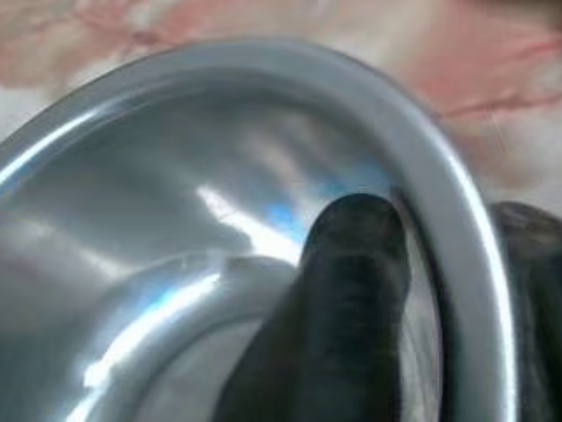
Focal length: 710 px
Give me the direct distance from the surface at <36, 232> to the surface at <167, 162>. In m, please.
0.029 m
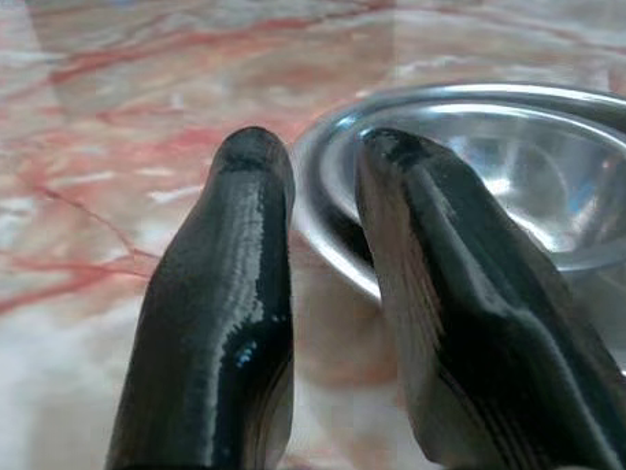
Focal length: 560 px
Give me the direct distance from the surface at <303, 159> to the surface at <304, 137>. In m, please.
0.016 m
